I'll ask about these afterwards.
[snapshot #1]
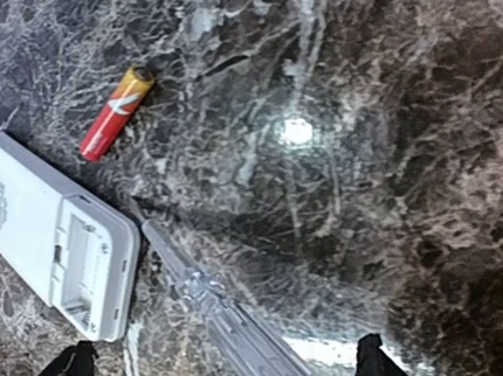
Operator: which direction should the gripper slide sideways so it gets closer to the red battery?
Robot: left
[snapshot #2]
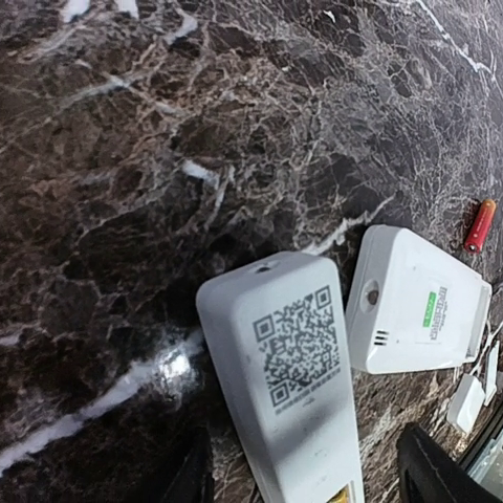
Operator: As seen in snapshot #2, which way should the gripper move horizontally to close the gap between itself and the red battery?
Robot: right
